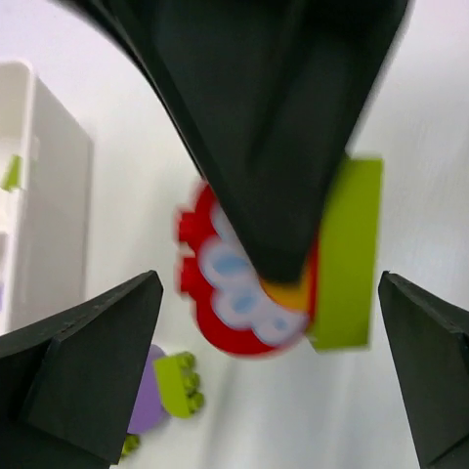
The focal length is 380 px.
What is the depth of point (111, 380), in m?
0.108
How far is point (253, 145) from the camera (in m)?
0.096
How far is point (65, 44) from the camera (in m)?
0.385
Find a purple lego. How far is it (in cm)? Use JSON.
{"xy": [149, 412], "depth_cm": 28.0}
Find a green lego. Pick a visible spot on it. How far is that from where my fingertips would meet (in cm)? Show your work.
Where the fingertips would meet: pixel (268, 282), depth ~ 14.9 cm
Green lego: pixel (177, 378), depth ~ 28.5 cm
Forward = object depth - fingertip depth = 28.5 - 14.9 = 13.6 cm
Right of the fingertips ~ -7.5 cm
Down from the fingertips ~ 8.9 cm
Straight-line distance = sqrt(forward**2 + right**2 + down**2) = sqrt(13.6**2 + (-7.5)**2 + 8.9**2) = 17.9 cm
